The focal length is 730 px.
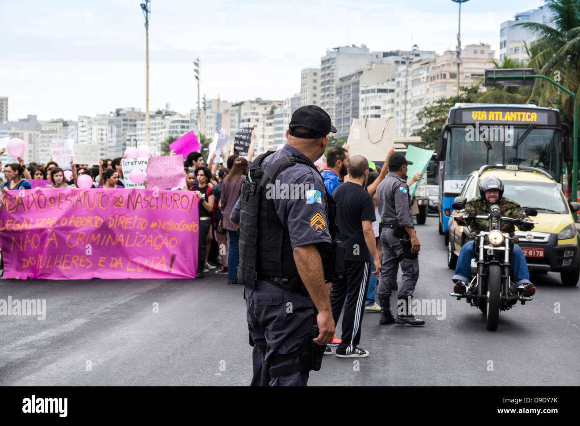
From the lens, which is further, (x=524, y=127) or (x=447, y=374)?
(x=524, y=127)

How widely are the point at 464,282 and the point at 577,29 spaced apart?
26552mm

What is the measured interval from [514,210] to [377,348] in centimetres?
294

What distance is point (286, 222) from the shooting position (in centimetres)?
381

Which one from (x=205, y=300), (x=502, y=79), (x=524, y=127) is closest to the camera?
(x=205, y=300)

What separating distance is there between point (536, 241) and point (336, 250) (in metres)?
8.71

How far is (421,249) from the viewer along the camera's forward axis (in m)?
17.3

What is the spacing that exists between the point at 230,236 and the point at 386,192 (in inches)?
144

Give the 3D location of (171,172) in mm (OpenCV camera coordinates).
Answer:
(-2129, -728, 13086)

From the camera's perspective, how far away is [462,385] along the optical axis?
5969 mm

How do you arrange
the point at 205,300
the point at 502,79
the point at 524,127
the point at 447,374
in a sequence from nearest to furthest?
1. the point at 447,374
2. the point at 205,300
3. the point at 524,127
4. the point at 502,79

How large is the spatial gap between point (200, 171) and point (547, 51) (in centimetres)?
2707

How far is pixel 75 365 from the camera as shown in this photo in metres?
6.49

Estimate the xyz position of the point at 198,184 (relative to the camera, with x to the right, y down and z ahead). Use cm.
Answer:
(-158, -50, 1255)

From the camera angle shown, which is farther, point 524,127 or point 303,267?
point 524,127

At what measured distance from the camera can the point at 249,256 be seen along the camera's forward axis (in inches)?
154

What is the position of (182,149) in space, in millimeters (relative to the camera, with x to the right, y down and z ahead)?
(-2399, -1412, 16219)

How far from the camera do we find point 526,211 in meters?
9.19

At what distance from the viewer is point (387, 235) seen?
346 inches

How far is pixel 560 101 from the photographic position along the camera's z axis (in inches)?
1422

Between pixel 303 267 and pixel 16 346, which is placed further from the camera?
pixel 16 346
